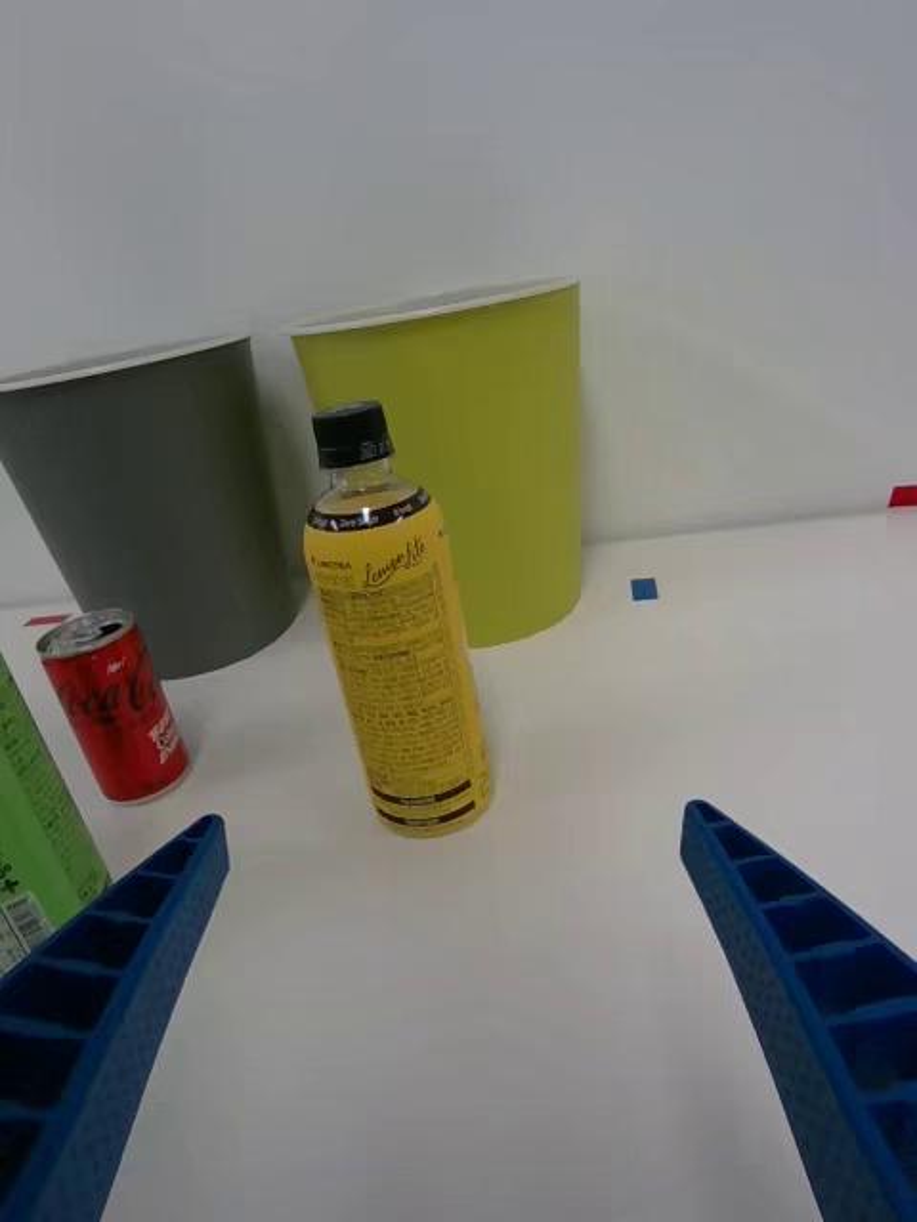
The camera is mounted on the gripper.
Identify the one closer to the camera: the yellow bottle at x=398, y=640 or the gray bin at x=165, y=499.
The yellow bottle.
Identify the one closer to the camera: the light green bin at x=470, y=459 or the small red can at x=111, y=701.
The small red can.
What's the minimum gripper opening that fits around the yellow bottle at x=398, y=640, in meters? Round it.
About 0.06m.
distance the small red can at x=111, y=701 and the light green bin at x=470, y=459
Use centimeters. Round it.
About 25cm.
